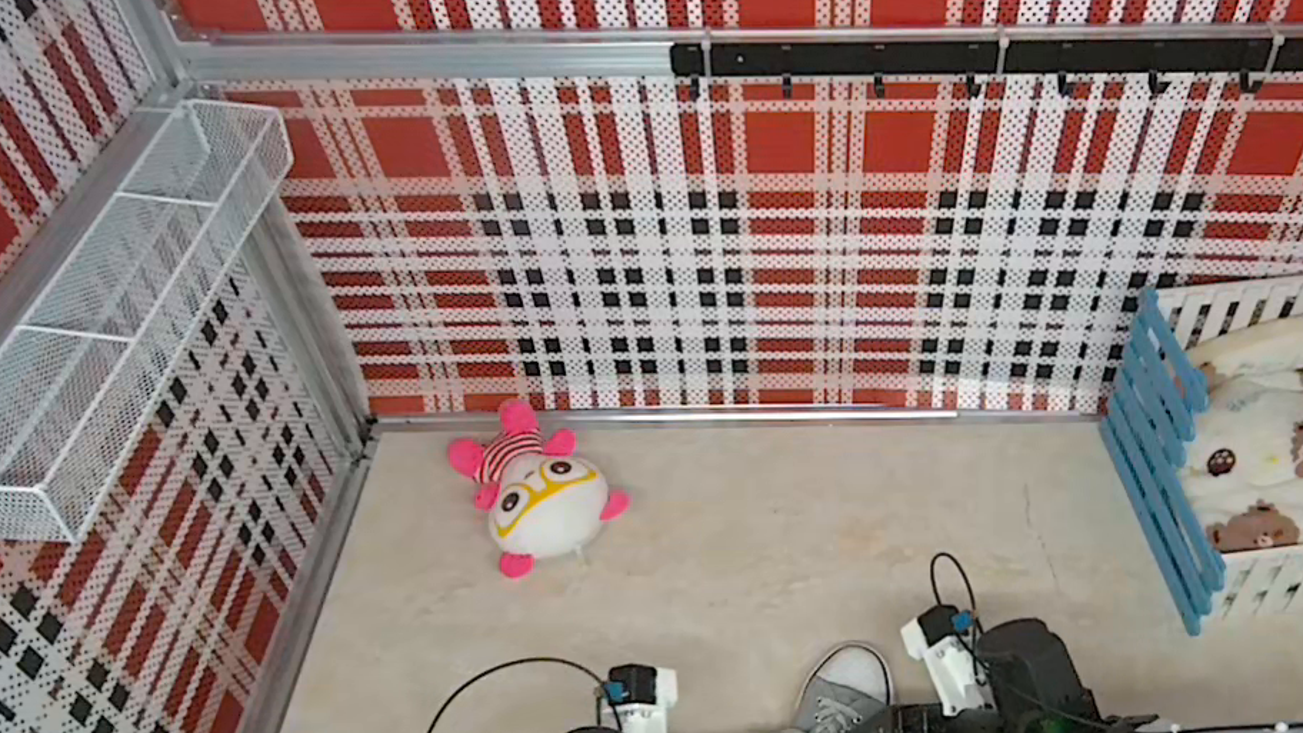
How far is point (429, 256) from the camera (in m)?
1.13
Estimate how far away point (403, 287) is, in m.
1.17
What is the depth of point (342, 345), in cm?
121.3
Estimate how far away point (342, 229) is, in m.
1.10
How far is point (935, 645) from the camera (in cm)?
87.3
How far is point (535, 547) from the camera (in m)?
1.07
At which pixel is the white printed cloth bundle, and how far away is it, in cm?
(1295, 436), 106.3 cm
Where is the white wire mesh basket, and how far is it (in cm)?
(12, 463), 69.1 cm
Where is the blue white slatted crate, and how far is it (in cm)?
(1259, 586), 102.1 cm
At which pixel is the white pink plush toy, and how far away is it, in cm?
(539, 496), 106.1 cm
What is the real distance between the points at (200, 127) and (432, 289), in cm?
29.4
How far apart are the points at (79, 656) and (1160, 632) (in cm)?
95.3
